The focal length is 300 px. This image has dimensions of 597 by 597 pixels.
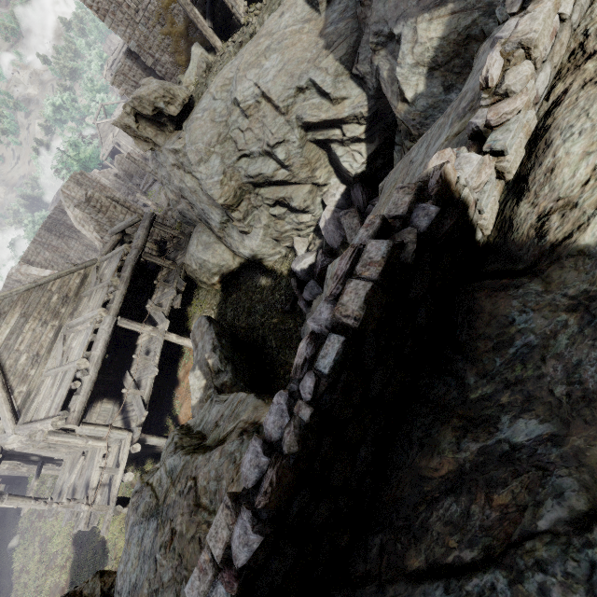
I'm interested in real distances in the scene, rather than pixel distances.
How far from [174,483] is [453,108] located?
478cm

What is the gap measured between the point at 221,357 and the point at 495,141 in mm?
8546

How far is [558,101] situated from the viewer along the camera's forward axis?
190 centimetres

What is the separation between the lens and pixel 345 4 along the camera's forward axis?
310 inches

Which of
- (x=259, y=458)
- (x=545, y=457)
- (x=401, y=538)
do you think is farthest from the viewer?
(x=401, y=538)

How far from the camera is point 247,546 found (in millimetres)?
1171

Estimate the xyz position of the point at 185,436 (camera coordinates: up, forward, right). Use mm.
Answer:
(-1710, 3709, -1408)

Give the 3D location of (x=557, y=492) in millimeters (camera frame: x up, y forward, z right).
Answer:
(-846, 1305, 1131)

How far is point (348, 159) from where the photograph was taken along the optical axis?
9047 millimetres

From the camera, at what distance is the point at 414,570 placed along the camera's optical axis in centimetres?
146

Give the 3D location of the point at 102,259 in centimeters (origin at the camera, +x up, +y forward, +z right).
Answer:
(208, 1605, -1056)

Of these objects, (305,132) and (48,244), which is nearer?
(305,132)

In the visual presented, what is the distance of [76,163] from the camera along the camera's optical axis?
197 ft

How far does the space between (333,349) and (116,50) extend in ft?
199

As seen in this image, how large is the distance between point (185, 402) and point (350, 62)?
1489cm

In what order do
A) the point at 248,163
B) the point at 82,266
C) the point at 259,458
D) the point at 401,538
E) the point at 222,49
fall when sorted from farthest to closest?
the point at 82,266 → the point at 222,49 → the point at 248,163 → the point at 401,538 → the point at 259,458

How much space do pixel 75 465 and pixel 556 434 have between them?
60.9 ft

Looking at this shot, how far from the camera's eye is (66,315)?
46.5 ft

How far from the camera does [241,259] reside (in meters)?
14.9

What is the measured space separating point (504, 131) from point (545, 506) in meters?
2.02

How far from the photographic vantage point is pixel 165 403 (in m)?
15.5

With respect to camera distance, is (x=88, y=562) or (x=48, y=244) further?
(x=48, y=244)

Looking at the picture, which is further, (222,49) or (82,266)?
(82,266)
